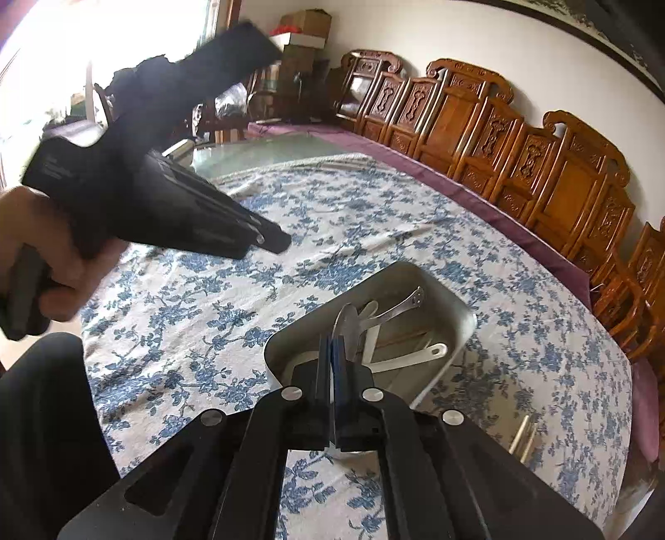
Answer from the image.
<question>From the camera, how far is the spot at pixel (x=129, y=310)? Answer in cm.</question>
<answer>24.6 centimetres</answer>
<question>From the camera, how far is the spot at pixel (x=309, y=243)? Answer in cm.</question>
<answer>38.3 centimetres</answer>
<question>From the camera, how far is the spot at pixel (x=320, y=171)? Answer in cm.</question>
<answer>59.3 centimetres</answer>
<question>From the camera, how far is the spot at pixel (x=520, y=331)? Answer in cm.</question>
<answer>31.3 centimetres</answer>
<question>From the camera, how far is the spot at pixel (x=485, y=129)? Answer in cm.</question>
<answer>92.6 centimetres</answer>
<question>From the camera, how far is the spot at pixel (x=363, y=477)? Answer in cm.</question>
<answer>17.1 centimetres</answer>
